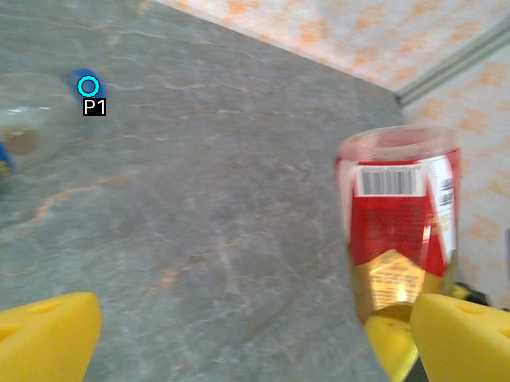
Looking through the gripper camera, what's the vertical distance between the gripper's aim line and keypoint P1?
Approximately 39 mm up.

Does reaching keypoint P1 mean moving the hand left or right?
Left, as far as I can tell.

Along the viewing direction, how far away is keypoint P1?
253 mm, roughly.

